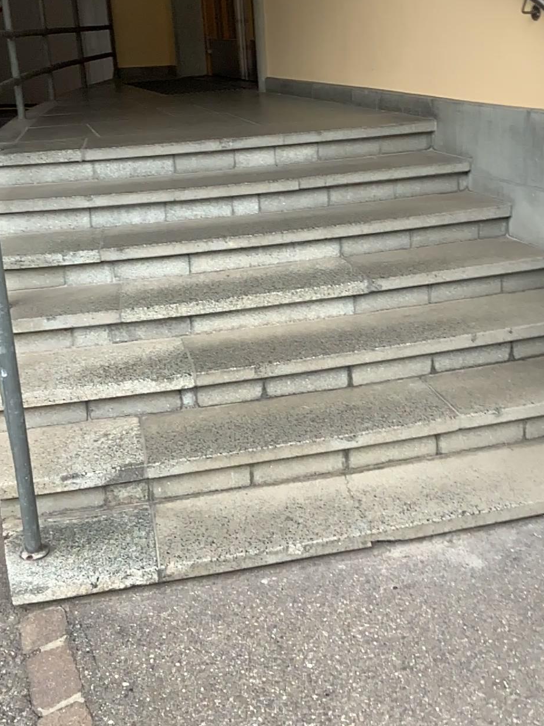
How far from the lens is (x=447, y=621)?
234 centimetres

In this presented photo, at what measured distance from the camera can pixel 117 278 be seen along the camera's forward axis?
11.3ft

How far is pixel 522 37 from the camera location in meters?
3.56

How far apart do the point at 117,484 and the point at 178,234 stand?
121cm

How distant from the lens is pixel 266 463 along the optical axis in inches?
114

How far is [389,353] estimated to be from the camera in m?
3.24

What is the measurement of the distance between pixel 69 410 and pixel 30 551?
0.55 meters

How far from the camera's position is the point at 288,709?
210cm

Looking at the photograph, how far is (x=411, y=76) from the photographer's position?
4.46 meters

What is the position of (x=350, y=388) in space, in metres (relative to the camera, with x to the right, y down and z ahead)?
(0.26, 0.08, 3.12)

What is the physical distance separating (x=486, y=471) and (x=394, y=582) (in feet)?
1.78

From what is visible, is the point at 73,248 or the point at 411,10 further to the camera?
the point at 411,10

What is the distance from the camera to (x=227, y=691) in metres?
2.16

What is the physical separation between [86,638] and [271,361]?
3.86 ft

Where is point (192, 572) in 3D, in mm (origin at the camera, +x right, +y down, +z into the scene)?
(-212, 559, 2546)

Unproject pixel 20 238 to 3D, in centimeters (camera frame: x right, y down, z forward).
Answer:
(-97, -48, 363)

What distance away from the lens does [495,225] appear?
12.6 ft

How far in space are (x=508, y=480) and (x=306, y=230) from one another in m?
1.39

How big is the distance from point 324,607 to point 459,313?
1371 mm
